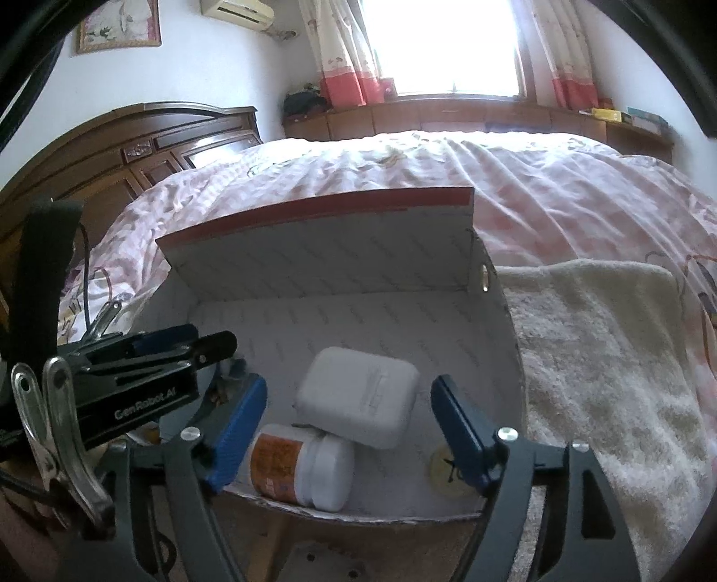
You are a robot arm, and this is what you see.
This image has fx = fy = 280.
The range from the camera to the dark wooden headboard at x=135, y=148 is 78.5 centimeters.
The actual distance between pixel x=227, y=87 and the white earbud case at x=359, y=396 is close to 207.7 centimeters.
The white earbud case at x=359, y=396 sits 11.2 centimeters from the camera.
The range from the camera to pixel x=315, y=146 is 111.5 centimeters.
